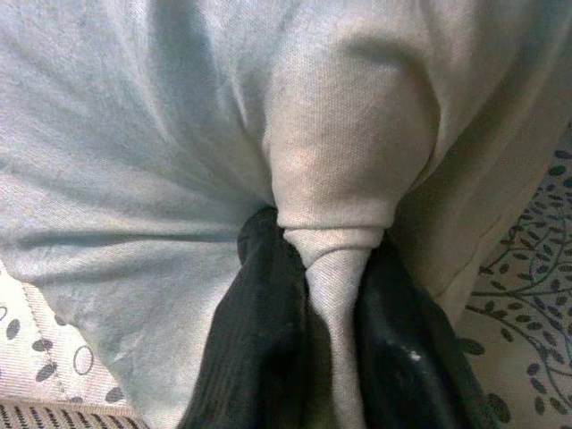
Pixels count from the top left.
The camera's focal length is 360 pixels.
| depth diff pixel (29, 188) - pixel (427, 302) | 3.5 cm. |
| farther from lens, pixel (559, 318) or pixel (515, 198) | Pixel (559, 318). |
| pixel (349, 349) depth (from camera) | 6.3 cm. |
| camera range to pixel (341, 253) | 6.6 cm. |
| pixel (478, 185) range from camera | 8.1 cm. |
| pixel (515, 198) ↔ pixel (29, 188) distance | 12.8 cm. |
